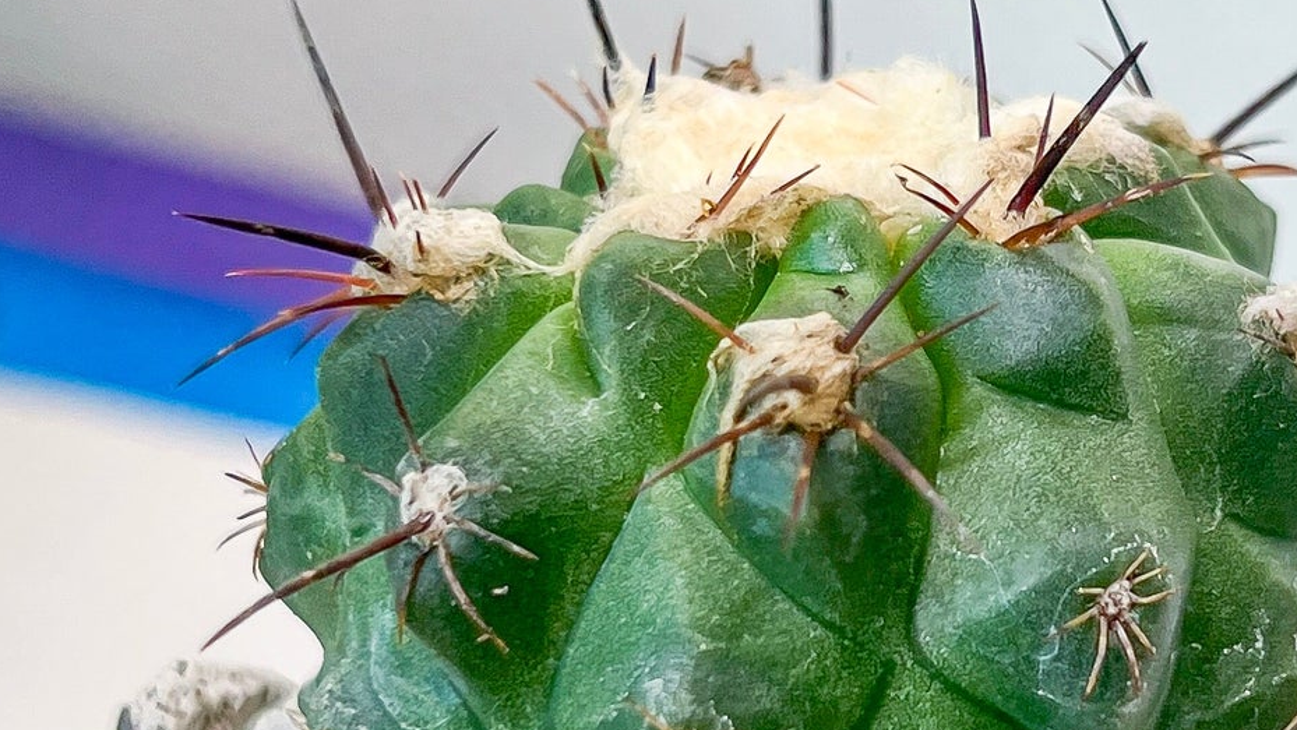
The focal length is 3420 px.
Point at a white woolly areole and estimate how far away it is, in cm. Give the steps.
Pixel: (836, 151)
Edges: (612, 175), (1187, 133)
Size in the image = √((1187 - 612)² + (175 - 133)²) = 577 px
Physical size ≈ 2.9 cm
Distance from the camera = focal length × physical size / size in the image = 3420 × 2.9 / 577 = 17.2 cm
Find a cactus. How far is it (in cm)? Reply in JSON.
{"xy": [829, 543], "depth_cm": 15.2}
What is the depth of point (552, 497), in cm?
15.6
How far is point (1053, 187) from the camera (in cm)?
16.6
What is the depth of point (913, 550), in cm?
15.5
